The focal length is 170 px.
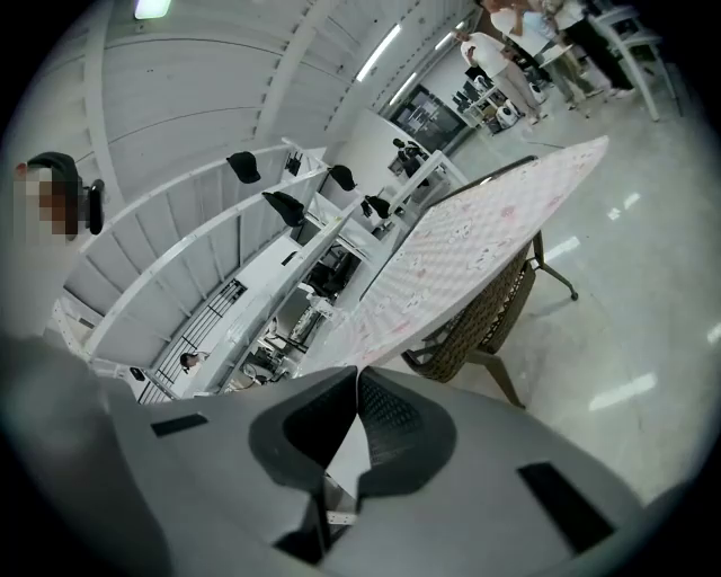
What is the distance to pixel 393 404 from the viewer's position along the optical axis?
0.074m

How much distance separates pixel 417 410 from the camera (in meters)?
0.062

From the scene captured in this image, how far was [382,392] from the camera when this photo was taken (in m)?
0.082
